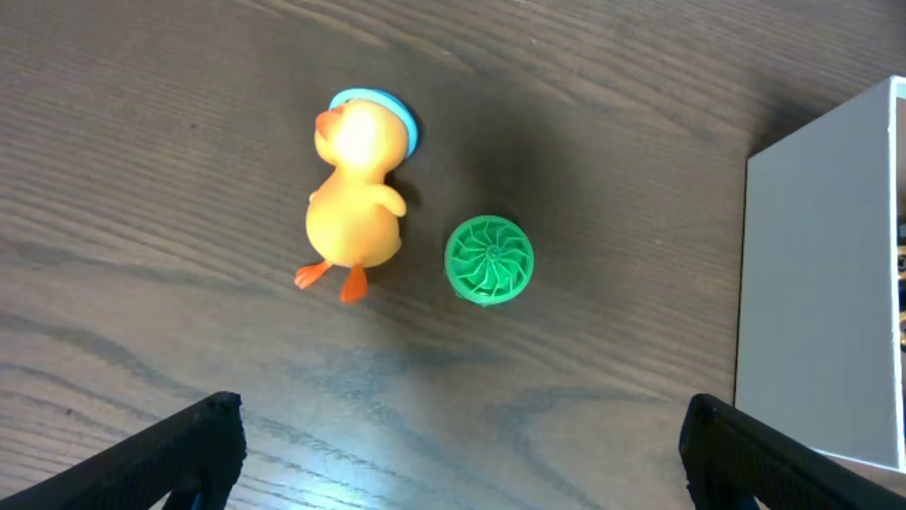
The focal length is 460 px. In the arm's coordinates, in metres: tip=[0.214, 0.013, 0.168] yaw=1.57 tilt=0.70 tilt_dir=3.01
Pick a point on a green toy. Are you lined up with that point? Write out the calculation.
Green toy: at (489, 257)
Spot straight below the gripper: (420, 385)
Offset right in the image ≈ 0.036 m
Offset up in the image ≈ 0.071 m
Image right, in the arm's axes = (cos(yaw), sin(yaw)) = (cos(1.57), sin(1.57)) = (0.001, 1.000)
Image up, in the arm's axes = (-sin(yaw), cos(yaw)) = (-1.000, 0.001)
Move = offset right × image right + offset up × image up = 0.036 × (0.001, 1.000) + 0.071 × (-1.000, 0.001) = (-0.071, 0.036) m
Goal = tip + move = (0.214, 0.013) + (-0.071, 0.036) = (0.143, 0.049) m
Length of the move = √((-0.071)² + 0.036²) = 0.080 m
Lined up (within 0.02 m)? 0.080 ≥ 0.02, so no
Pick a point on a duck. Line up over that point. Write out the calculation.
Duck: at (365, 128)
Spot straight below the gripper: (420, 385)
Offset right in the image ≈ -0.035 m
Offset up in the image ≈ 0.136 m
Image right, in the arm's axes = (cos(yaw), sin(yaw)) = (cos(1.57), sin(1.57)) = (0.001, 1.000)
Image up, in the arm's axes = (-sin(yaw), cos(yaw)) = (-1.000, 0.001)
Move = offset right × image right + offset up × image up = -0.035 × (0.001, 1.000) + 0.136 × (-1.000, 0.001) = (-0.136, -0.035) m
Goal = tip + move = (0.214, 0.013) + (-0.136, -0.035) = (0.078, -0.022) m
Length of the move = √((-0.136)² + (-0.035)²) = 0.140 m
Lined up before moving (within 0.02 m)? 0.140 ≥ 0.02, so no
